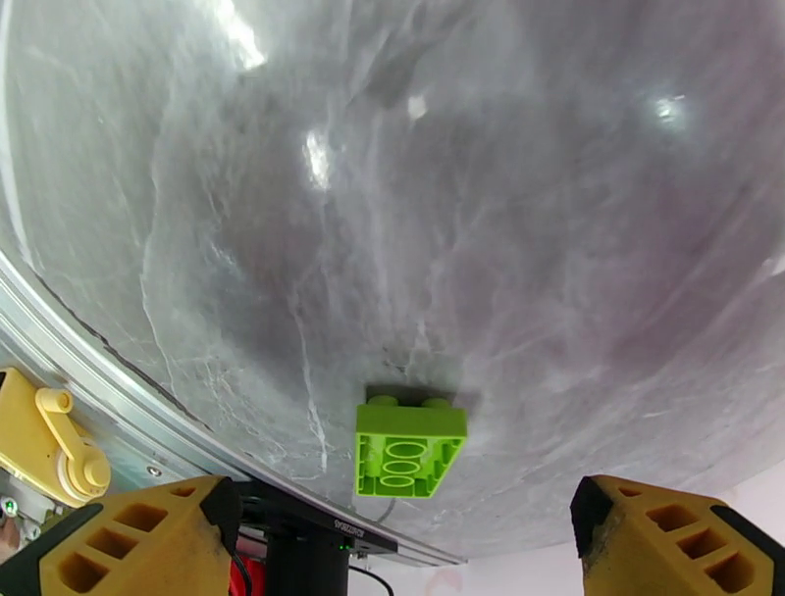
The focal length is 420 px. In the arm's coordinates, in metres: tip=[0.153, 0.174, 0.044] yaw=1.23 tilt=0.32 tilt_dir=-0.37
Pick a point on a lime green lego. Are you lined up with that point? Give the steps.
Lime green lego: at (406, 453)
Where the gripper would land: (412, 402)
Error right in the image ≈ -0.001 m
Error up in the image ≈ -0.024 m
Image right, in the arm's axes = (cos(yaw), sin(yaw)) = (cos(1.23), sin(1.23)) = (0.334, 0.942)
Image up, in the arm's axes = (-sin(yaw), cos(yaw)) = (-0.942, 0.334)
Move = error right × image right + error up × image up = -0.001 × (0.334, 0.942) + (-0.024) × (-0.942, 0.334) = (0.022, -0.009) m
Target = tip + move = (0.153, 0.174) + (0.022, -0.009) = (0.175, 0.165) m
Distance to move = √(0.022² + (-0.009)²) = 0.024 m
Lined up (within 0.02 m)? 0.024 ≥ 0.02, so no
